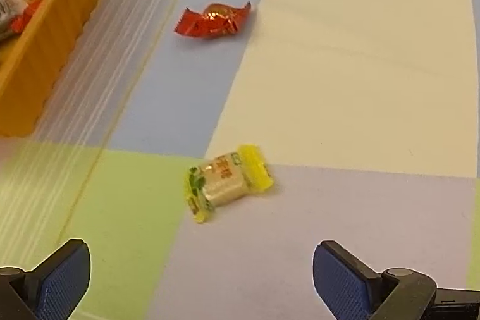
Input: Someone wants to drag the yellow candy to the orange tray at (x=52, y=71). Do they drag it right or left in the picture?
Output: Left
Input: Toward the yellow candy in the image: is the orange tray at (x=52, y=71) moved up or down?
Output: Down
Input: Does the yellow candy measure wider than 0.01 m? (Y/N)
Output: Y
